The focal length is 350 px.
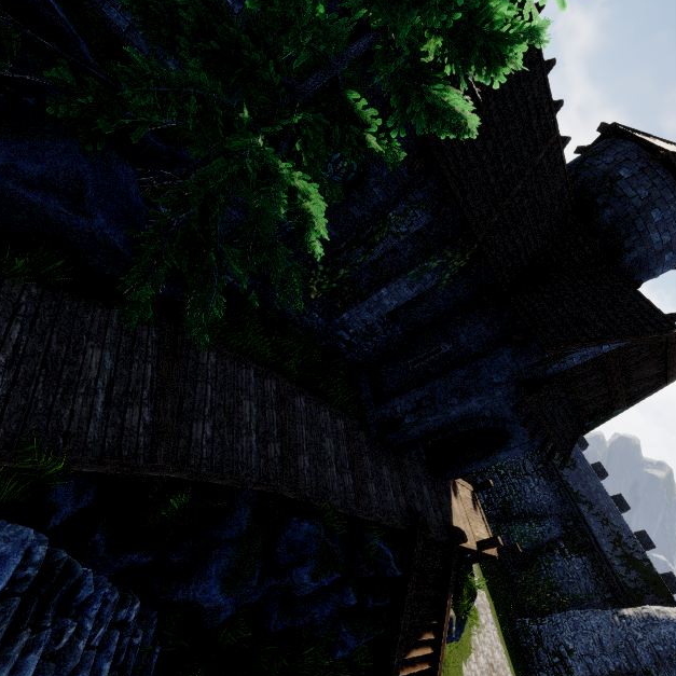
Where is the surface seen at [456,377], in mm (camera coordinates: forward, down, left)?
(10746, 1248, -3693)

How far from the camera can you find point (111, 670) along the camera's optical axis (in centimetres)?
486

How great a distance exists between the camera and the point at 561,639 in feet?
78.1

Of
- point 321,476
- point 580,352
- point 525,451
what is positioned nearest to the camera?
point 321,476

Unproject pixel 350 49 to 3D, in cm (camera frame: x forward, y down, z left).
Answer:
(426, -359, -16)

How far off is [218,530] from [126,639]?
5.79 feet

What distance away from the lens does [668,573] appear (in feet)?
90.3

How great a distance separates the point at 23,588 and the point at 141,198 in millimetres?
4818

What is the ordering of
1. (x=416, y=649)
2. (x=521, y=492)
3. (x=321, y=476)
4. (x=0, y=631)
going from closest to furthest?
(x=0, y=631)
(x=321, y=476)
(x=416, y=649)
(x=521, y=492)

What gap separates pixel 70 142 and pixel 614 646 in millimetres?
35730

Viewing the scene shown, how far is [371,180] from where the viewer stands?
828 centimetres

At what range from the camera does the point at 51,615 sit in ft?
13.3

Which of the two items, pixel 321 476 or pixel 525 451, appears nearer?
pixel 321 476

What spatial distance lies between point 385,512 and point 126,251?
30.0 feet

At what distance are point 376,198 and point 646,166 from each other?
9.44m

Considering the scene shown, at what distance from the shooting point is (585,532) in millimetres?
28836

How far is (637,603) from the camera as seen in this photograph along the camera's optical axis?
24950mm

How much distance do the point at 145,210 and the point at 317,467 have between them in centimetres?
647

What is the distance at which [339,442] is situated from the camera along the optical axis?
9787 mm

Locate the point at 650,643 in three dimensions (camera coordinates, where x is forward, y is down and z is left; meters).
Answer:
(21.81, 19.20, -19.67)

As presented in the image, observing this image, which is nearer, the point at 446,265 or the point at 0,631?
the point at 0,631

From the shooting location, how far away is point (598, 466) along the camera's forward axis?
3336 centimetres

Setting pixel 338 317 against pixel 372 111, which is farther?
pixel 338 317
